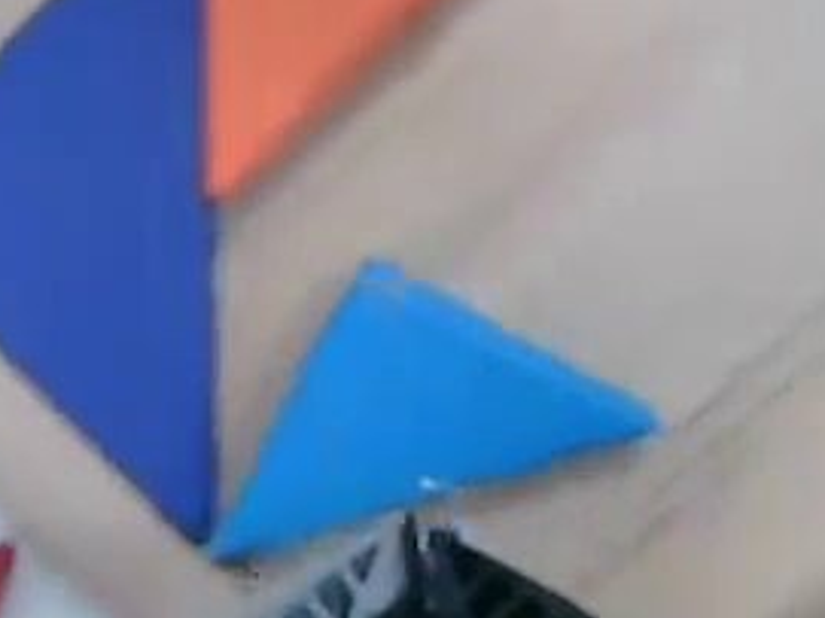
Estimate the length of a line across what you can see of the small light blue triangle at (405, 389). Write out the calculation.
Physical span ≈ 2.5 cm
Edge pixels: (369, 267), (438, 498)
Apparent span = √((438 - 369)² + (498 - 267)²) = 241 px
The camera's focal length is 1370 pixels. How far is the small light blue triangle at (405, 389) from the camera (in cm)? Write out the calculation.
Depth = focal length × physical span / apparent span = 1370 × 2.5 / 241 = 14.2 cm
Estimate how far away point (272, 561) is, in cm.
14.7
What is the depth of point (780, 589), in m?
0.148
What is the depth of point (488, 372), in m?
0.141
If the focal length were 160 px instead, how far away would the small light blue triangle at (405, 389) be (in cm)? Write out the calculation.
Depth = focal length × physical span / apparent span = 160 × 2.5 / 241 = 1.7 cm
